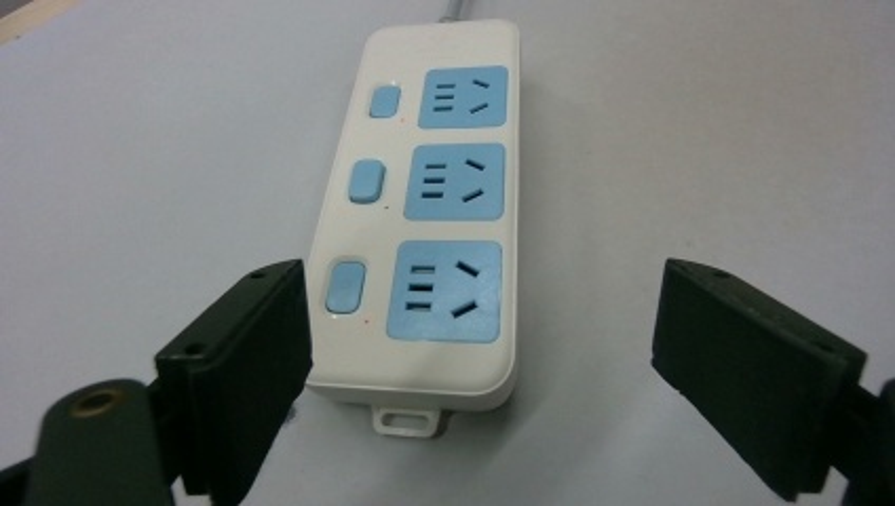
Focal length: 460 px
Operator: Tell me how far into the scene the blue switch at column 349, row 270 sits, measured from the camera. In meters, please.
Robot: 0.153 meters
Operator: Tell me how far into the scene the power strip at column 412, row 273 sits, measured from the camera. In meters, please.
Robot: 0.149 meters
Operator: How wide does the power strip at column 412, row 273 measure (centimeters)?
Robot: 6.9 centimeters
